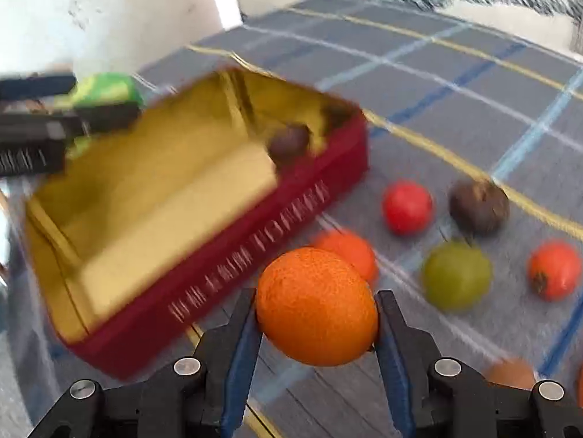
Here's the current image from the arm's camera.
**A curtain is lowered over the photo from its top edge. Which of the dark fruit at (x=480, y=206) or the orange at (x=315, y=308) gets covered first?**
The dark fruit.

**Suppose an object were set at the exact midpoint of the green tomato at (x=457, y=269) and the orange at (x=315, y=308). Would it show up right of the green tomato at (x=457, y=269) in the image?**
No.

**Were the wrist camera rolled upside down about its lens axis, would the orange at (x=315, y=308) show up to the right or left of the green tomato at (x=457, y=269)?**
Right.

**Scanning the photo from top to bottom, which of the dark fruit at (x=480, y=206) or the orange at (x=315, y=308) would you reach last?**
The orange.

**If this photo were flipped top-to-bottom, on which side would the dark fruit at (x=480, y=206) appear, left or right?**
Right.

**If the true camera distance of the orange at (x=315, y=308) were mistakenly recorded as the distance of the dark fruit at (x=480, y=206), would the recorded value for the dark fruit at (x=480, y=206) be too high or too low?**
Too low.

